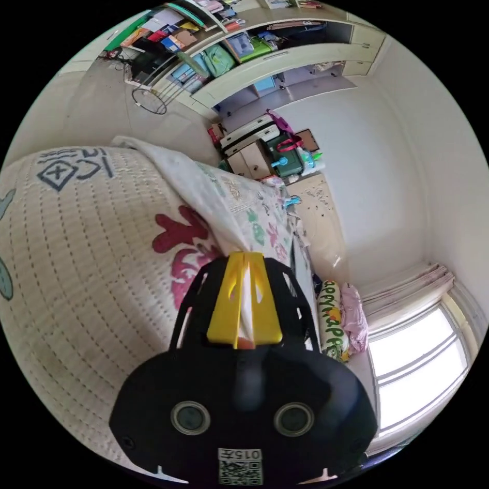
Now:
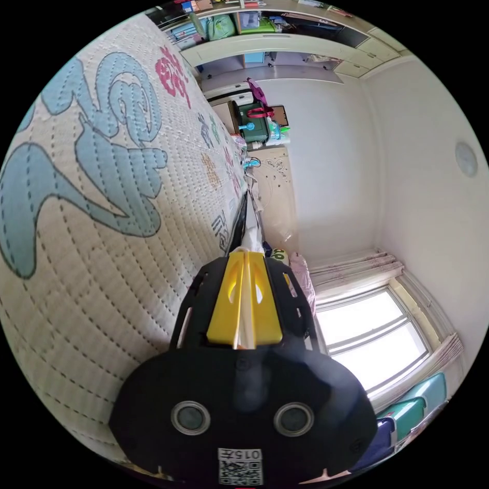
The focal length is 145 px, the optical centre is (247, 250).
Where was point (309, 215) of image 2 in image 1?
[356, 239]
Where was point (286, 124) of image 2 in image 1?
[317, 148]
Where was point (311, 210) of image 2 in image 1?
[358, 234]
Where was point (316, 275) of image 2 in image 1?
[369, 303]
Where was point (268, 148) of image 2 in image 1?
[305, 178]
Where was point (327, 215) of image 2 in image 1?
[375, 236]
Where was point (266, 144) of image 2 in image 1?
[302, 174]
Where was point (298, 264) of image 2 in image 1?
[349, 297]
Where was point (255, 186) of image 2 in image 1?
[299, 223]
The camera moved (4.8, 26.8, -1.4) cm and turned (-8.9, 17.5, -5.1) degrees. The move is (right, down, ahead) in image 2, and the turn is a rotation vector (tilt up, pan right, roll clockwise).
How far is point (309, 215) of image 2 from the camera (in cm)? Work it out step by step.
In image 1: (356, 239)
Lens distortion: too large to triangulate
Depth ≈ 267.8 cm
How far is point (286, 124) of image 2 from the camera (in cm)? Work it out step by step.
In image 1: (317, 148)
Lens distortion: too large to triangulate
Depth ≈ 184.7 cm
